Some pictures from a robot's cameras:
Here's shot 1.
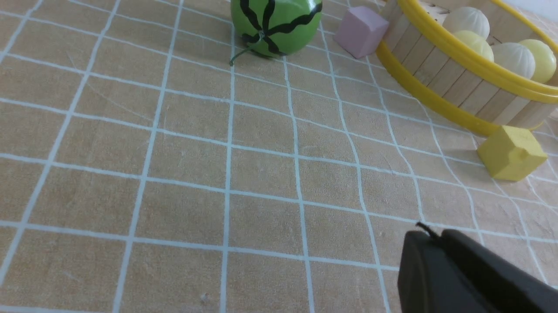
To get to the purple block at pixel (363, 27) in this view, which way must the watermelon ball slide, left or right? Right.
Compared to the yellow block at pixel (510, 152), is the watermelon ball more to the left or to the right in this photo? Left.
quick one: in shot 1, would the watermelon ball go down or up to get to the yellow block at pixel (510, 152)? Down.
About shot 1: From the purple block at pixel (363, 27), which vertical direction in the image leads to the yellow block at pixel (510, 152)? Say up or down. Down.
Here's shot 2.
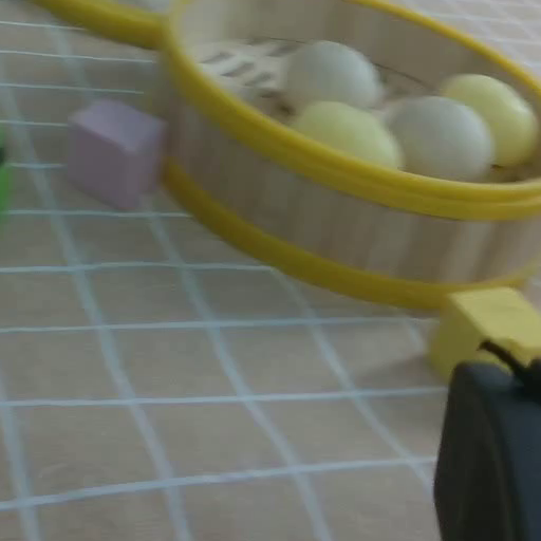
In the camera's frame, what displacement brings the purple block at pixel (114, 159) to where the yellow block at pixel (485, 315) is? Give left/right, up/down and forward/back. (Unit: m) 0.152 m right / 0.065 m down / 0.049 m back.
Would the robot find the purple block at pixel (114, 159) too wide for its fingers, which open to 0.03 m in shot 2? Yes.
